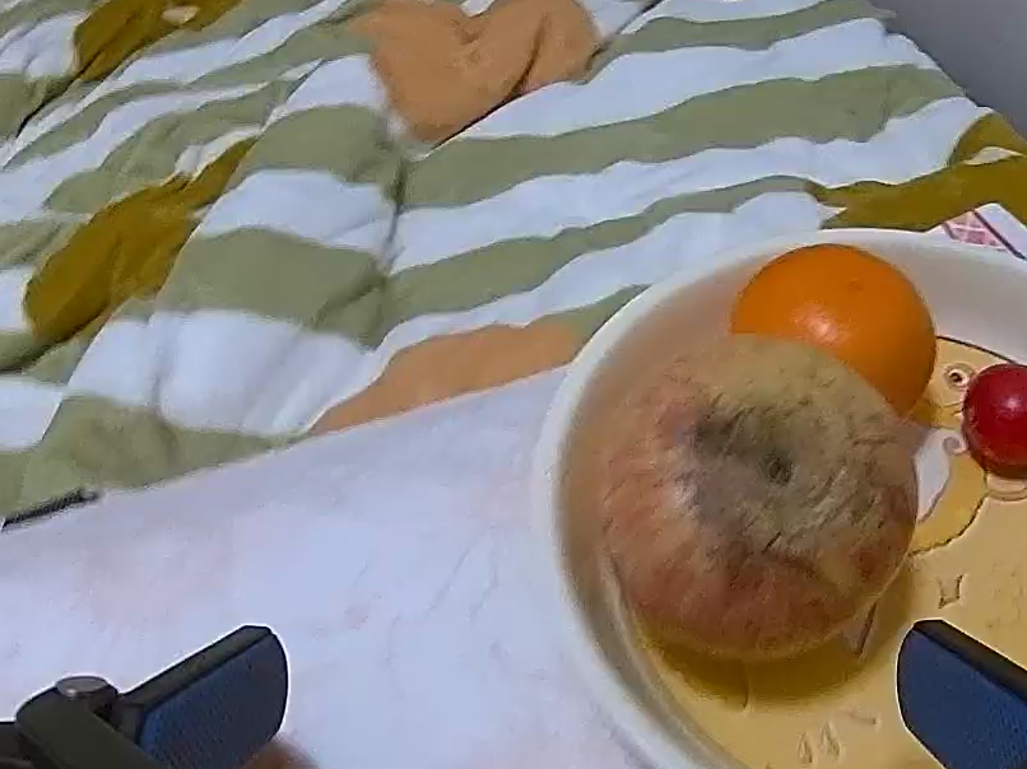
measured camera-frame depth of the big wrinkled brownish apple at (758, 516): 7.3 in
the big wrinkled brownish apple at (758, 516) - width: 2.6 in
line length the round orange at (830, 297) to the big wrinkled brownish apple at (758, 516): 3.3 in
